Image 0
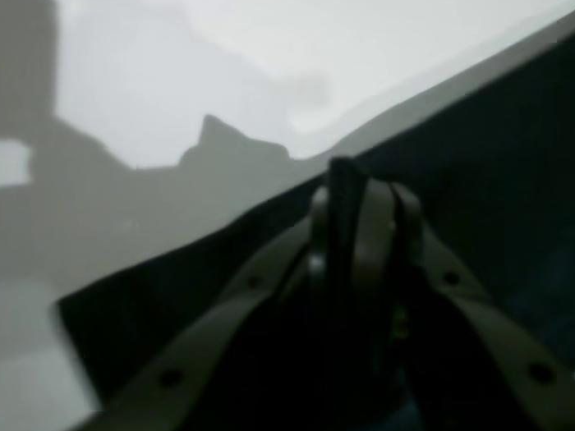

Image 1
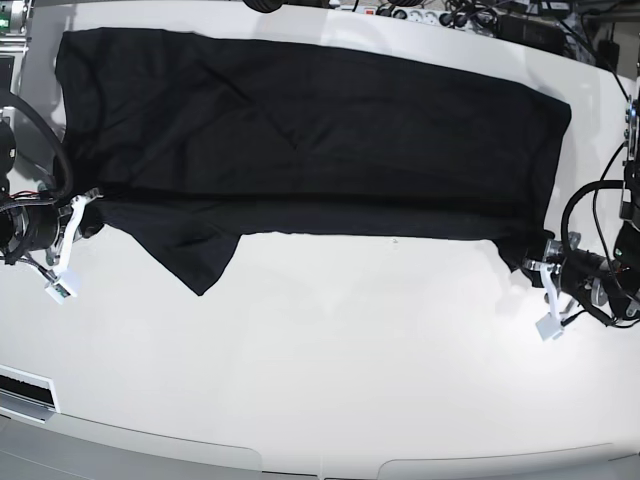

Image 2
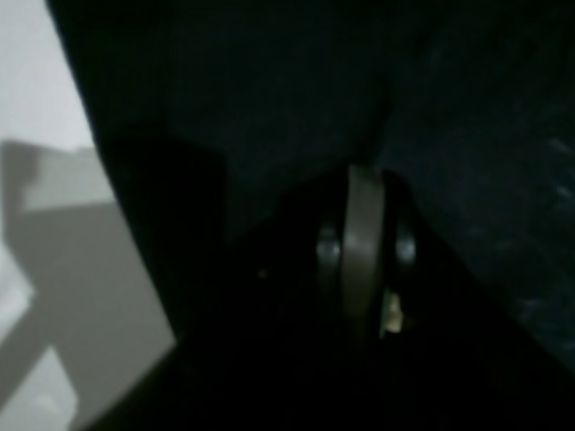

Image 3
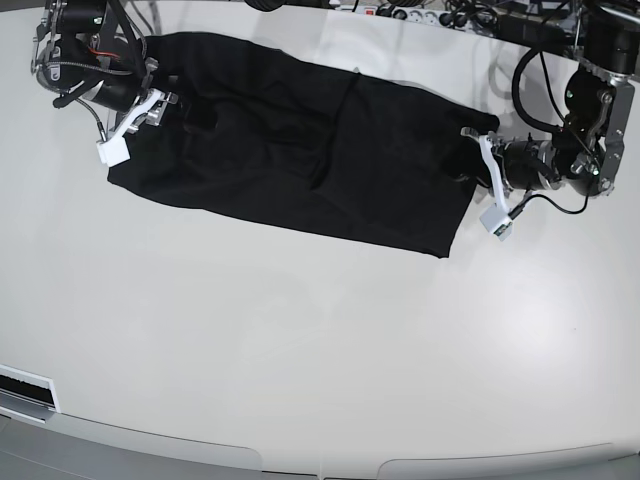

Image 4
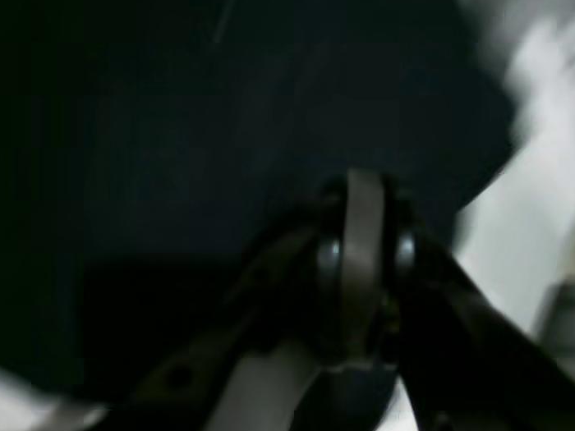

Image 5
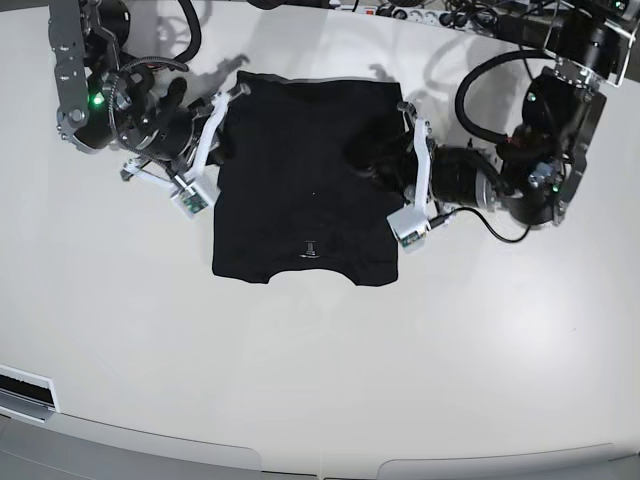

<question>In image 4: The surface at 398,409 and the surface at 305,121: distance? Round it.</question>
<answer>The direct distance between the surface at 398,409 and the surface at 305,121 works out to 0.15 m.</answer>
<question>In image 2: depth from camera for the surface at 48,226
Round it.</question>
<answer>The distance between the lens and the surface at 48,226 is 0.12 m.</answer>
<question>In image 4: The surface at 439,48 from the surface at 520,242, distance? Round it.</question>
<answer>A straight line from the surface at 439,48 to the surface at 520,242 would be 0.13 m long.</answer>
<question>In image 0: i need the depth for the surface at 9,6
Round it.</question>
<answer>The distance between the lens and the surface at 9,6 is 0.14 m.</answer>
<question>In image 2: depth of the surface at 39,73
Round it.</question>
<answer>The surface at 39,73 lies at roughly 0.11 m from the camera.</answer>
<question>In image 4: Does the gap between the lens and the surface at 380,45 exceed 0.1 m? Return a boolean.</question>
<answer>True</answer>
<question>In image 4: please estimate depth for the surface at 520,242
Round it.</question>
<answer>The distance from the camera to the surface at 520,242 comes out to 0.27 m.</answer>
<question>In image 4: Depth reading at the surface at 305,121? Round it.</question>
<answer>Judging by eye, the surface at 305,121 is 0.21 m from the camera.</answer>
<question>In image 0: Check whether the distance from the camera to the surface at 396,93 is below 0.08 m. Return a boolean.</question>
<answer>False</answer>
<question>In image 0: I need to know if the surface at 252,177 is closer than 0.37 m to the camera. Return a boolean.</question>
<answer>True</answer>
